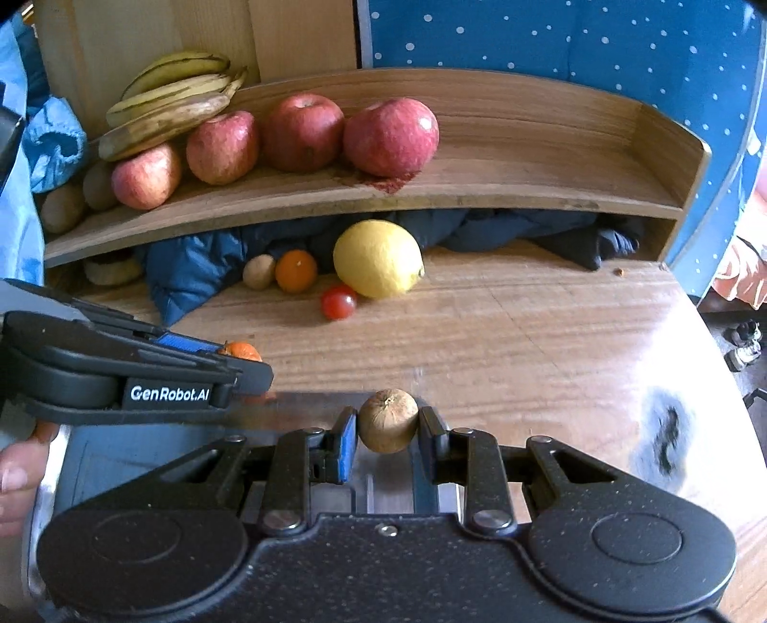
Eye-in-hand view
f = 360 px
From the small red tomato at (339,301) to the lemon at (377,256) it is 40 millimetres.
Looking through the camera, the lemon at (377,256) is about 233 millimetres away.
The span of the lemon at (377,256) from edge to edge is 60 millimetres.
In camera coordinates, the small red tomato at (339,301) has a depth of 243 millimetres.
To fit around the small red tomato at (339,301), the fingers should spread 25 millimetres.
